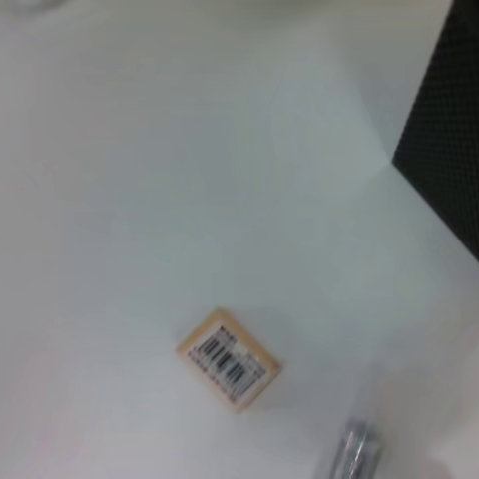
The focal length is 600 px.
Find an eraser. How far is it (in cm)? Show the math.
Pixel: (229, 360)
Edges: (197, 327), (261, 392)
Size in the image = √((261 - 197)² + (392 - 327)²) = 91 px
Physical size ≈ 3.2 cm
Depth = focal length · physical size / size in the image = 600 · 3.2 / 91 = 21.1 cm
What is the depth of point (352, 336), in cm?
21.9
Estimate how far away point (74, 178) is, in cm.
23.3
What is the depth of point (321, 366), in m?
0.22
